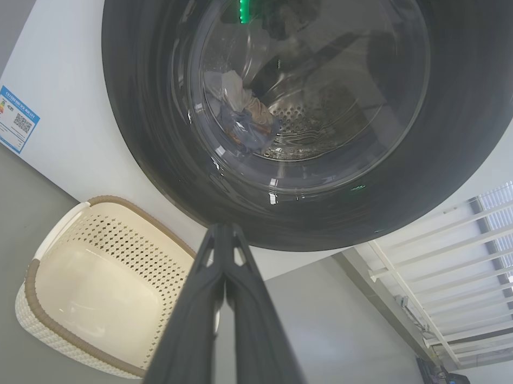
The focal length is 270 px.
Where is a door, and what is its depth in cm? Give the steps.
Position in the image: (469, 130)
Edges: (117, 123), (509, 123)
Size in pixels = 509 - 117 = 392 px
Physical size ≈ 46.8 cm
Depth = focal length * physical size / size in pixels = 270 * 46.8 / 392 = 32.2 cm
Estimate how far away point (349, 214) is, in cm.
39.2
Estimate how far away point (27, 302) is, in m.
0.29
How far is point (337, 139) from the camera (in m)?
0.40
